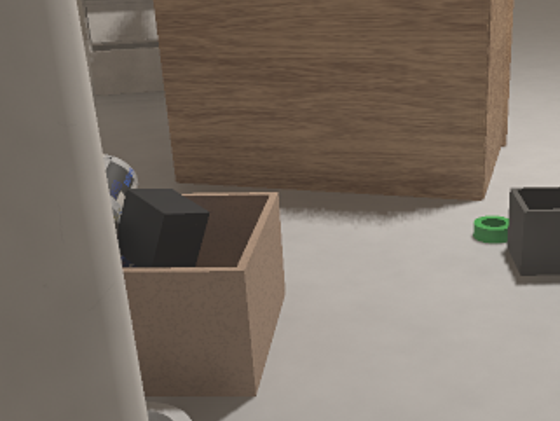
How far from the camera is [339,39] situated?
1062 mm

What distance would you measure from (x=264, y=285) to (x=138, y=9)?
154.7 centimetres

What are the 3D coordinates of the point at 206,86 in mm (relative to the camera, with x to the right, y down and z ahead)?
(-113, -194, 1165)

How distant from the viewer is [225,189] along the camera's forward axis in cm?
119.4

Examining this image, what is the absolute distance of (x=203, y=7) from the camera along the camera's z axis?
1122 millimetres

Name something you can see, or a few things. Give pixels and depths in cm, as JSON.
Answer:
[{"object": "block", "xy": [161, 227], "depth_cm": 65.1}]

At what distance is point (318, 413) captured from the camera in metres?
0.603

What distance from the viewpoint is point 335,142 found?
3.667 feet

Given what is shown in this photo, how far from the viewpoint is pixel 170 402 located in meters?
0.637

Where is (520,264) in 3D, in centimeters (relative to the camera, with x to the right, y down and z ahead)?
(27.7, 6.2, 81.5)

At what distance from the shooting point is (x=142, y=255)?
671 mm

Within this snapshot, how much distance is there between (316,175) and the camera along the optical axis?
45.20 inches
